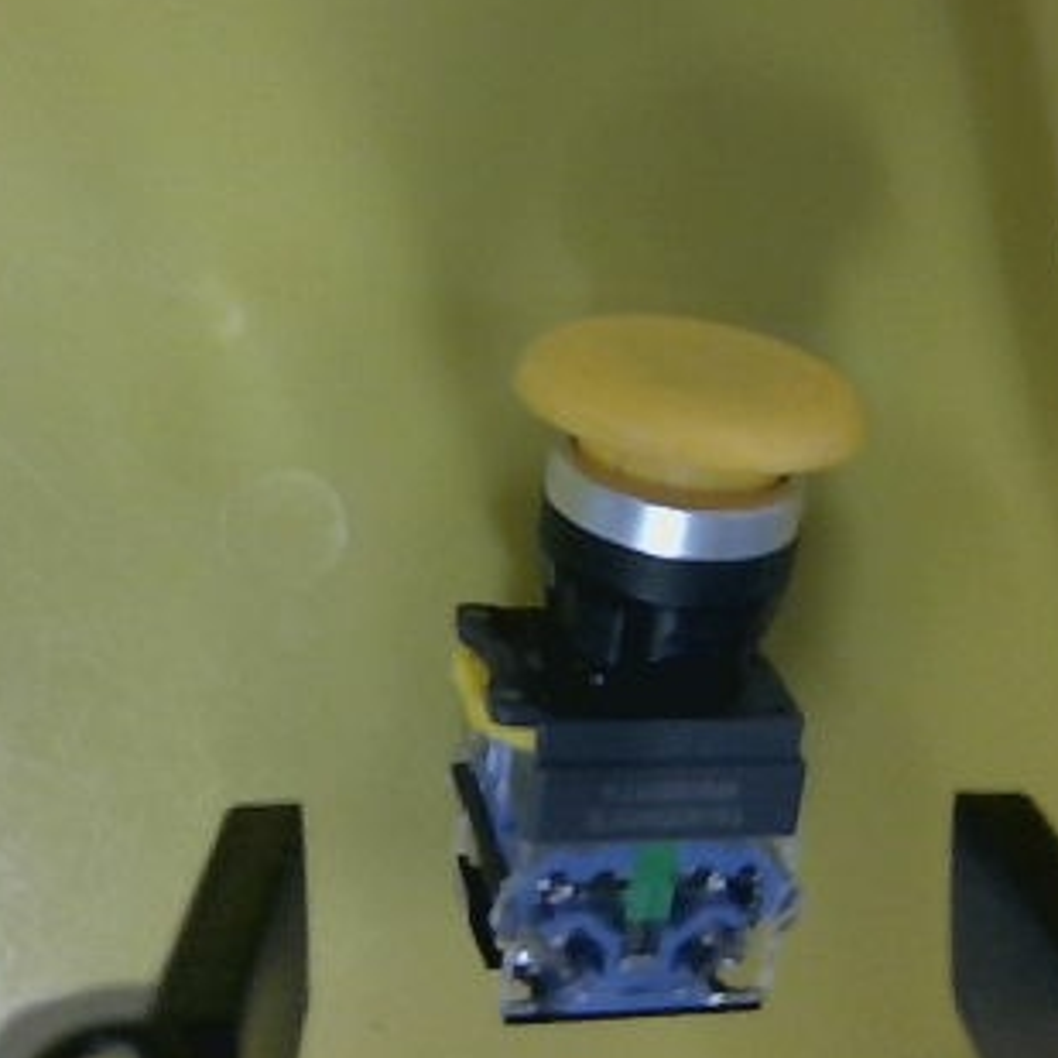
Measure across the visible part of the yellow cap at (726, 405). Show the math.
True span ~ 3.7 cm
Endpoints: (529, 405), (861, 405)
Span in the image = 861 - 529 = 332 px
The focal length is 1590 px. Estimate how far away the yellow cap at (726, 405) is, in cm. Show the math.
Distance = focal length * true span / span in the image = 1590 * 3.7 / 332 = 17.7 cm
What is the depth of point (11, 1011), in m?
0.21
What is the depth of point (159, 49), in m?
0.19
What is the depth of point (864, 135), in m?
0.20
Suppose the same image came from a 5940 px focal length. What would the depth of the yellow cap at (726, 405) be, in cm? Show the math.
Distance = focal length * true span / span in the image = 5940 * 3.7 / 332 = 66.2 cm
